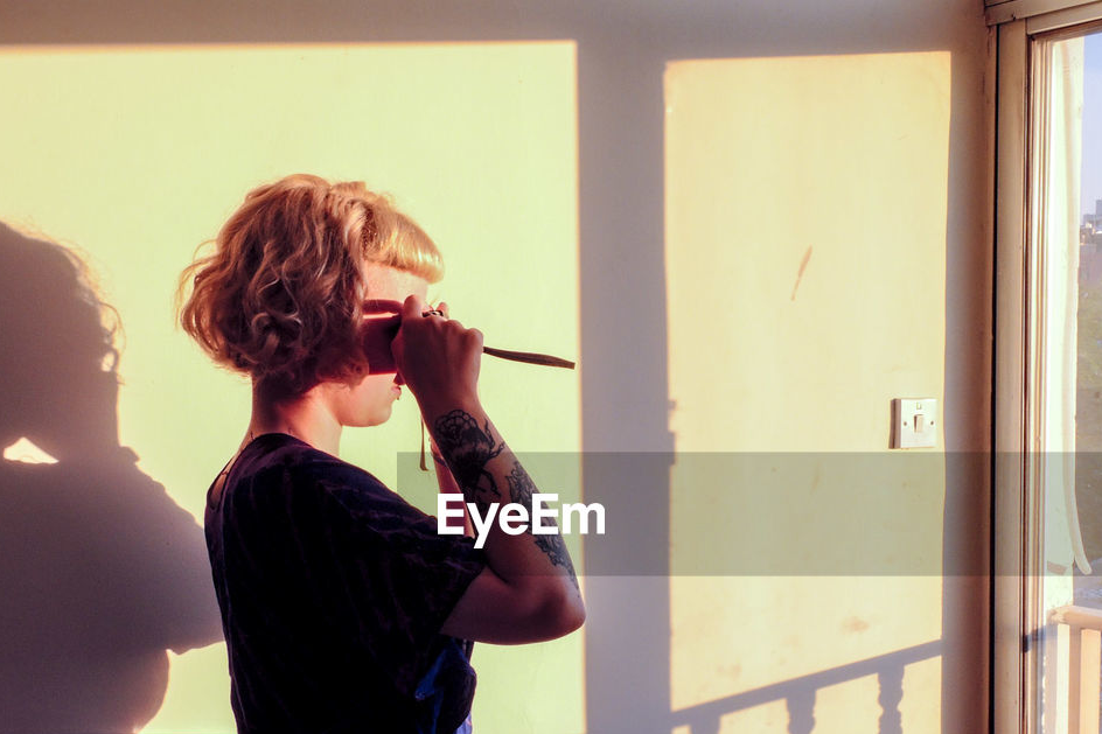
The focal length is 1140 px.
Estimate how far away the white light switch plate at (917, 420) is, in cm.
223.2
